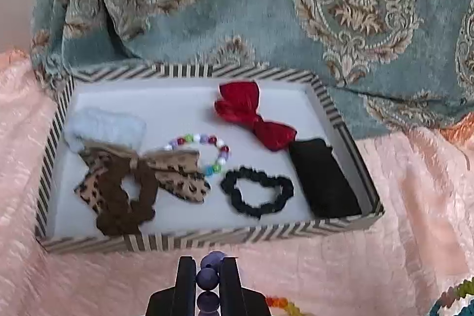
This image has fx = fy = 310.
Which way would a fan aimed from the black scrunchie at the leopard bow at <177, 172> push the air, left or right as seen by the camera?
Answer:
left
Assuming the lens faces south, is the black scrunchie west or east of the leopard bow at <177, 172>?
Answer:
west
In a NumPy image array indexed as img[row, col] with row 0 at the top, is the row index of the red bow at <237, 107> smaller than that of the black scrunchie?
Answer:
yes
